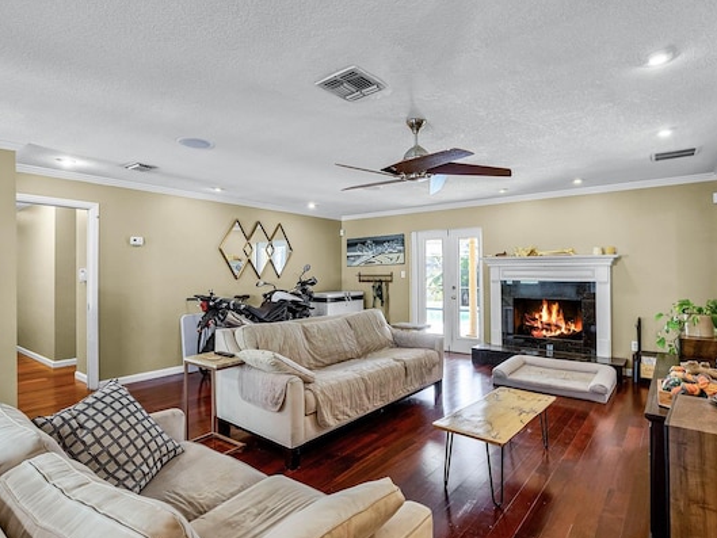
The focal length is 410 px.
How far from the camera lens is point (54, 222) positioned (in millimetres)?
5931

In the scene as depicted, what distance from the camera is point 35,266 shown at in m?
6.42

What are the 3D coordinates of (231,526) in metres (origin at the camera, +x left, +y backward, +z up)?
(0.45, -1.45, -0.91)

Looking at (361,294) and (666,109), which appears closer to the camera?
(666,109)

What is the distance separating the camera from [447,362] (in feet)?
20.0

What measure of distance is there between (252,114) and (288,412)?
6.98 feet

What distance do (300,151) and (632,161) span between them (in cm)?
341

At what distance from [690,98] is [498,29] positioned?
1.72m

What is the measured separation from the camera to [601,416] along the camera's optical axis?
3838 mm

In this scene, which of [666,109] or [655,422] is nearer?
[655,422]

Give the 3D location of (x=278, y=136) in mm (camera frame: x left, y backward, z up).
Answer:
(668, -3421, 1103)

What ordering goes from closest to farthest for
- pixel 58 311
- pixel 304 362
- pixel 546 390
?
pixel 304 362, pixel 546 390, pixel 58 311

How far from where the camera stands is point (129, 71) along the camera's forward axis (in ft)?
7.52

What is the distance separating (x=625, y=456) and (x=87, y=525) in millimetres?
3436

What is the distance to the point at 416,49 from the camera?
211cm

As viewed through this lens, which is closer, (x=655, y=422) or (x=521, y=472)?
(x=655, y=422)

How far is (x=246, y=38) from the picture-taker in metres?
2.00

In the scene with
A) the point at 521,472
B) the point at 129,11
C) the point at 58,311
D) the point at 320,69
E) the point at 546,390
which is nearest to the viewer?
the point at 129,11

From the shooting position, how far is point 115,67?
2245 millimetres

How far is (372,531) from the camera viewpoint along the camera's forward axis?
1.14m

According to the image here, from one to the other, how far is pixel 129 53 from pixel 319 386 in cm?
241

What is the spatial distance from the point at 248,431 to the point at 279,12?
111 inches

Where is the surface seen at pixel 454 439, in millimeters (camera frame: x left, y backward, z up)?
(-757, -3305, -1352)
